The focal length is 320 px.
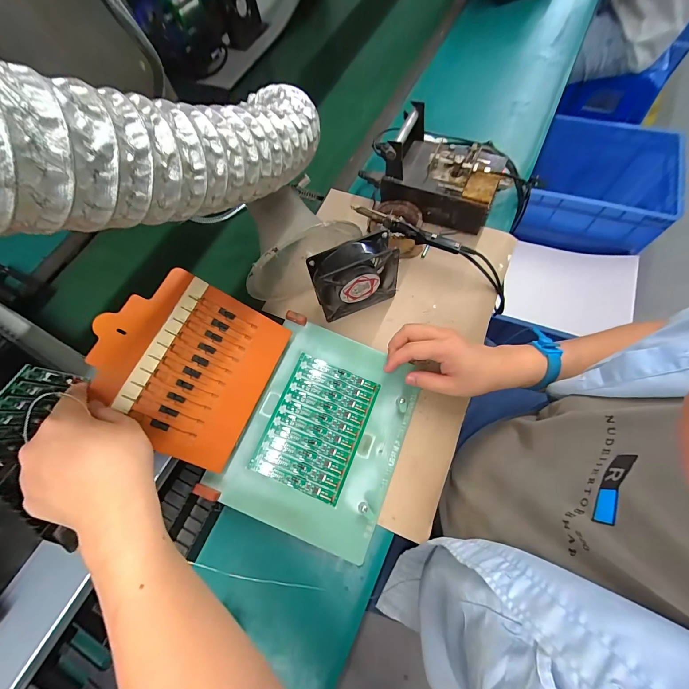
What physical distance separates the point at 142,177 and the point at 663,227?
1.396m

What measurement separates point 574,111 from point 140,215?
1481 millimetres

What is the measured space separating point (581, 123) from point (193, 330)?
57.72 inches

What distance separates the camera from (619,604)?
0.559 ft

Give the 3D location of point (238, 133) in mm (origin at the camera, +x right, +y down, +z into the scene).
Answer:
(-88, -175, 265)

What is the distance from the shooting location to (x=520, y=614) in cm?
20.4

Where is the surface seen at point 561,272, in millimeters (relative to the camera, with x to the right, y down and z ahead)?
(750, -251, 1105)

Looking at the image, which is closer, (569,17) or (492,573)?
(492,573)

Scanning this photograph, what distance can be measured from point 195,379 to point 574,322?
50.38 inches

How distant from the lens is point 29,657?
0.340m

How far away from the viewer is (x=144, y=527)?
25.3cm

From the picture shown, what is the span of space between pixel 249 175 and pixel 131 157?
115mm

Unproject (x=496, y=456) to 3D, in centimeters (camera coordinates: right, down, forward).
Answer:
(18.0, 13.4, 37.9)

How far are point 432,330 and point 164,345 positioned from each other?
0.328 metres

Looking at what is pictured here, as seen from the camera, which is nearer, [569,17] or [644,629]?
[644,629]

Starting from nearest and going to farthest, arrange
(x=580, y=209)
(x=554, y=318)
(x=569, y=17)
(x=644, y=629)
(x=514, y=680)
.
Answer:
(x=644, y=629) → (x=514, y=680) → (x=569, y=17) → (x=580, y=209) → (x=554, y=318)

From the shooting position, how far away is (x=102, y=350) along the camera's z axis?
1.135 ft

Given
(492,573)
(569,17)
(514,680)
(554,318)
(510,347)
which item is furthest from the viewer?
(554,318)

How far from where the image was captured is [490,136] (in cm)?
101.0

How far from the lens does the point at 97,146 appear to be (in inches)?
6.57

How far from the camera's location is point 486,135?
39.74 inches

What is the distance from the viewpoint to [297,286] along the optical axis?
52.5 cm

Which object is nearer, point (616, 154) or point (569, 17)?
point (569, 17)
